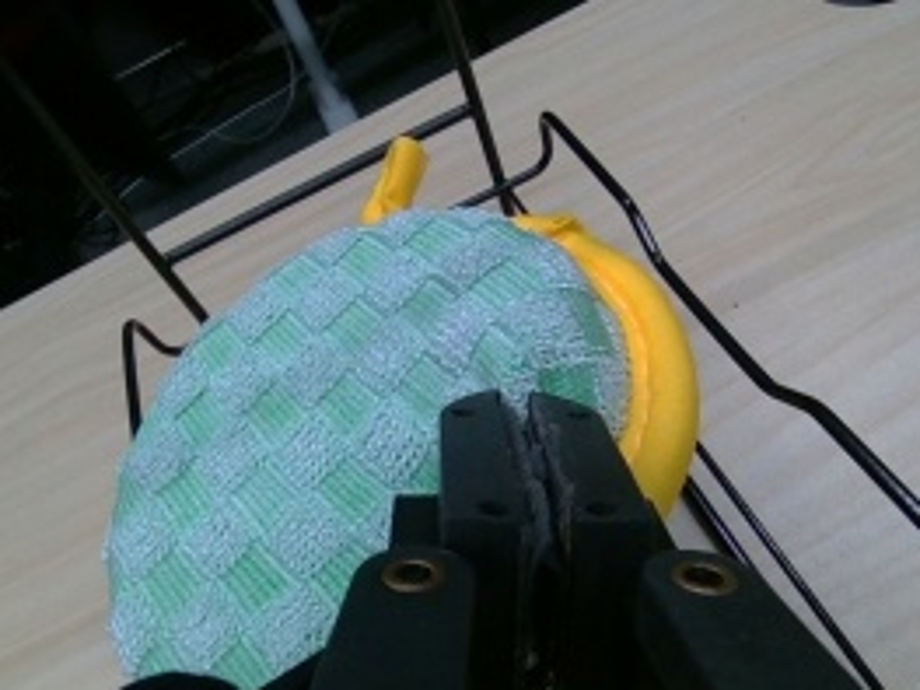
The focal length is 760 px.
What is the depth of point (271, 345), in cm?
14.4
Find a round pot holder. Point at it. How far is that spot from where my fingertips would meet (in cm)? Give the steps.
Where the fingertips would meet: pixel (516, 471), depth ≈ 11.4 cm
Round pot holder: pixel (439, 306), depth ≈ 13.1 cm
Ahead = object depth - fingertip depth = 13.1 - 11.4 = 1.7 cm
Right of the fingertips ≈ -1.2 cm
Down from the fingertips ≈ -2.7 cm
Straight-line distance = √(ahead² + right² + down²) = √(1.7² + (-1.2)² + (-2.7)²) = 3.4 cm
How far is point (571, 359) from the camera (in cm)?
11.9
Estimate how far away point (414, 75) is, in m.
1.561
